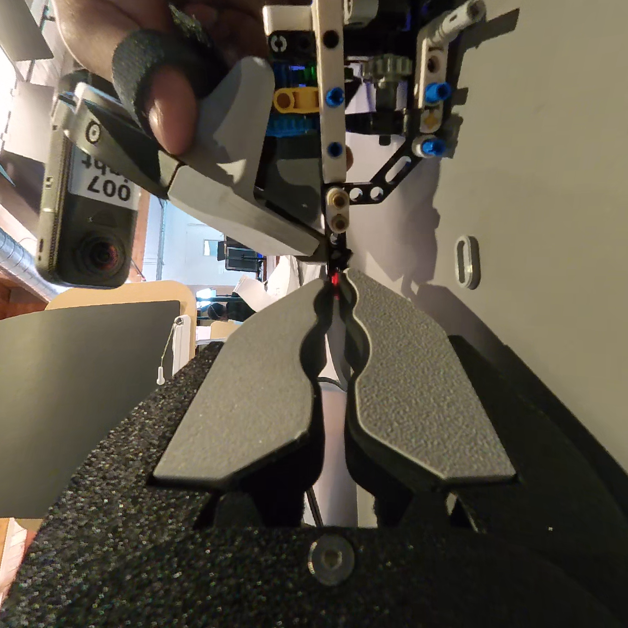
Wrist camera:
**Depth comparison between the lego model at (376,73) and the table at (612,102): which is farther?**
The lego model.

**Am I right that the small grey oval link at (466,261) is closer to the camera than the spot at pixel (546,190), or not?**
No.

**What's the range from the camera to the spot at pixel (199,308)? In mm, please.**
Roughly 2566mm.

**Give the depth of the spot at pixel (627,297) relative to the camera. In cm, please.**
Roughly 6.3cm.

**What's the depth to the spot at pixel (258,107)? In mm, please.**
Roughly 128mm.

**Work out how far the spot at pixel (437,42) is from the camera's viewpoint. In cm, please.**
Roughly 11.2cm.

